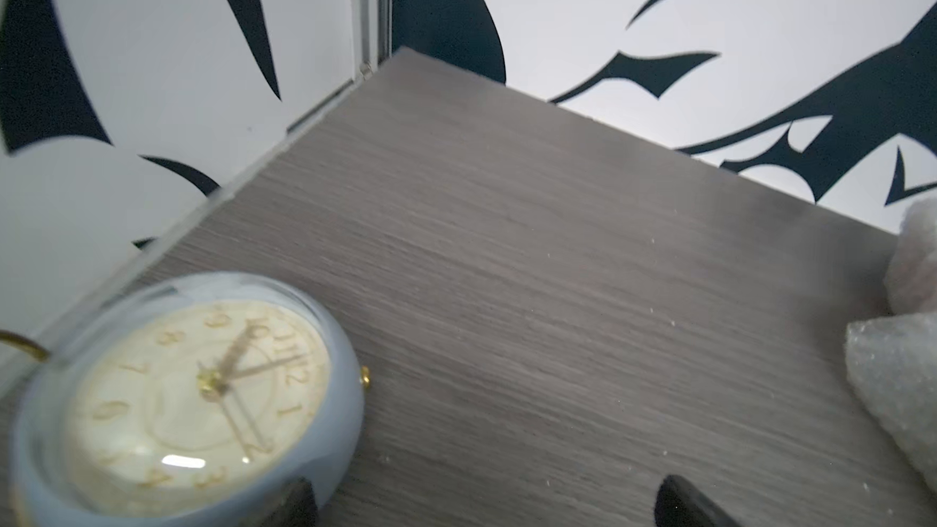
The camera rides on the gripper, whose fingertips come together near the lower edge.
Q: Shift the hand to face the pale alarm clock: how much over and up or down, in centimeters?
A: Pointing the fingers straight at the pale alarm clock calls for a shift of 8.1 centimeters left and 1.6 centimeters up.
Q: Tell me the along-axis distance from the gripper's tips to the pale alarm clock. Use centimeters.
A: In the pointing direction, the distance still to close between the jaws and the pale alarm clock is 1.7 centimeters.
